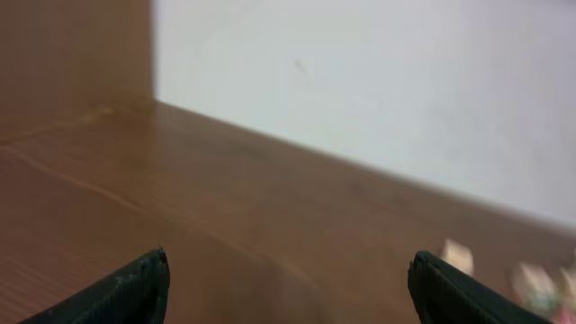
Input: How far does the camera sit from the blurred block near (458, 256)?
Output: About 35.9 centimetres.
Input: Which way to the blurred block near (458, 256) from the tool tip, left or right?
Output: Going by the photo, right.
